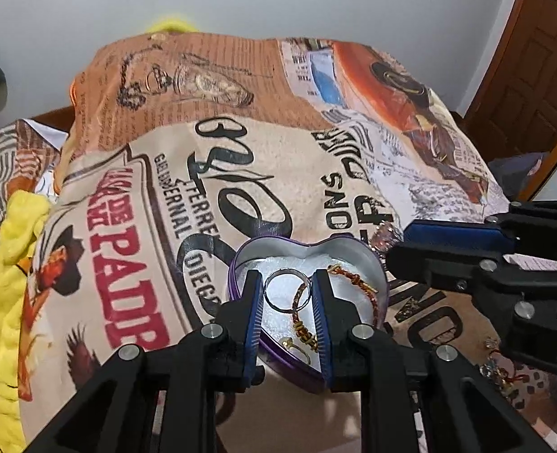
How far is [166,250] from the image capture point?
0.595 feet

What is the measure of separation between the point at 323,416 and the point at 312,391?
0.018 m

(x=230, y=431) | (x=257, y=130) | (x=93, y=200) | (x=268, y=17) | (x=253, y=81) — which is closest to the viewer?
(x=230, y=431)

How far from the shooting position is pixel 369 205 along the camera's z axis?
0.239m

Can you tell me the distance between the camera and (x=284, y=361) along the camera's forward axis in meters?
0.133

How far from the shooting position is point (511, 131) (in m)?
1.319

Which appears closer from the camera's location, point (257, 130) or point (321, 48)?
point (257, 130)

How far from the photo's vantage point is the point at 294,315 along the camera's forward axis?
0.156m

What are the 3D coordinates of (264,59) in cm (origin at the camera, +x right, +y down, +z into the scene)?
(-3.3, -35.2, 51.1)

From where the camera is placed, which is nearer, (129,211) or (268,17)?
(129,211)

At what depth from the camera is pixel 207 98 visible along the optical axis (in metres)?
0.365

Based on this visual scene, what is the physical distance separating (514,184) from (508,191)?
65 millimetres

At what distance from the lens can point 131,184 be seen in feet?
0.750

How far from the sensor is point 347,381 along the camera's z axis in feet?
0.220

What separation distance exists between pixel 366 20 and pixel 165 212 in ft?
4.792

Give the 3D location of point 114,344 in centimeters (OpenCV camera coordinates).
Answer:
(-9.2, 6.7, 12.5)

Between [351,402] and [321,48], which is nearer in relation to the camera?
[351,402]

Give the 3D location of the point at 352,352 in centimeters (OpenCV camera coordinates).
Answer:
(2.2, 3.8, 7.4)

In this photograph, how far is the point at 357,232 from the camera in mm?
229

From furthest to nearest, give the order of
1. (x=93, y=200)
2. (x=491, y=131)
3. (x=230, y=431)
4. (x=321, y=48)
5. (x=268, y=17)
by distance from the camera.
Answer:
1. (x=491, y=131)
2. (x=268, y=17)
3. (x=321, y=48)
4. (x=93, y=200)
5. (x=230, y=431)

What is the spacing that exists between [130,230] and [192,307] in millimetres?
72

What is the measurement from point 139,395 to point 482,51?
2.383 meters

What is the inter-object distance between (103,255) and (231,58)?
0.478 metres
